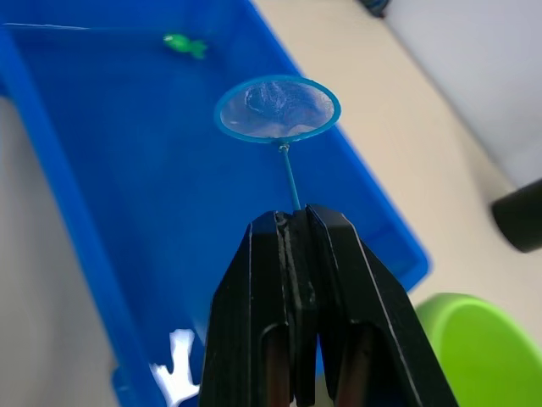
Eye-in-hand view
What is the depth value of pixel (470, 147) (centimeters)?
51.6 cm
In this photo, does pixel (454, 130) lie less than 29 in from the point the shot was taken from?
yes
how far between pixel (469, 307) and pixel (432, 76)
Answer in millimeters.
507 mm
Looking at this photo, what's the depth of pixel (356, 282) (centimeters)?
6.1 cm
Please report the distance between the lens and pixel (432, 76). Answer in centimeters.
57.3 cm
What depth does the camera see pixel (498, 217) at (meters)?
0.429 m
